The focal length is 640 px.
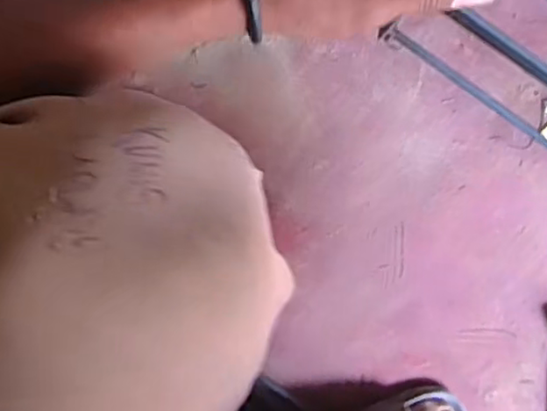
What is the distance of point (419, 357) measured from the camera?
2.203 feet

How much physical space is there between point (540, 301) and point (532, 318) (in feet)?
0.063

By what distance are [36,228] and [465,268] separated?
537mm

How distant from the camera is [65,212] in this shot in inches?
7.72

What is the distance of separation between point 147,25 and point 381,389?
1.668 ft

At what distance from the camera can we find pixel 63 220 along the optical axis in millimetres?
195

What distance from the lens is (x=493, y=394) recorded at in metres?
0.668

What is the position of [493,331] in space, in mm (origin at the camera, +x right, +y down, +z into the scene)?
(227, 128, 660)

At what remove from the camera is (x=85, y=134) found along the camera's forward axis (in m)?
0.211

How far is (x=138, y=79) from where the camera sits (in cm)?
61.1

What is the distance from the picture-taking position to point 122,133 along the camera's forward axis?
0.693 feet

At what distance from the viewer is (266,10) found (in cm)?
27.3

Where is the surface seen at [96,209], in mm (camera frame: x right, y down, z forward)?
(-53, 0, 198)

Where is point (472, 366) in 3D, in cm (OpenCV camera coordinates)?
(20.6, 16.4, 66.6)

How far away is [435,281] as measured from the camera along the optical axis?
664mm
